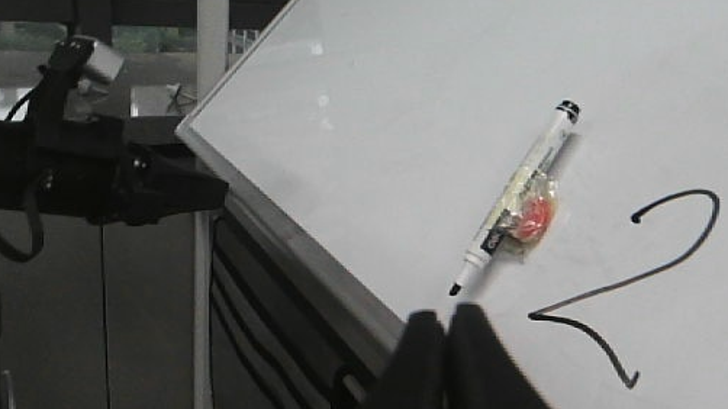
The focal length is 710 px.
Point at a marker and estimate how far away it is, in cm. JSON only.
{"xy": [543, 151], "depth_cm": 44.8}
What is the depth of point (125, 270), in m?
1.001
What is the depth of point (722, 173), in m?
0.365
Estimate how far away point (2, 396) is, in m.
0.471
